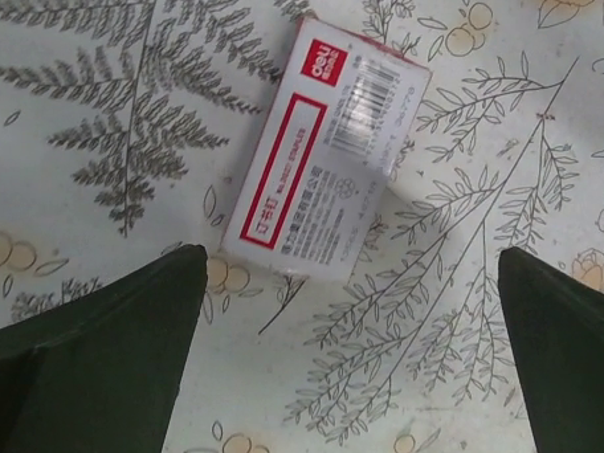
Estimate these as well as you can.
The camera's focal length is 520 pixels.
What depth would a depth sensor at the camera report for the small box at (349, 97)?
Answer:
14 centimeters
If the jaws kept going straight ahead, would they pass within 2 centimeters of the small box? Return a boolean.
Answer:
false
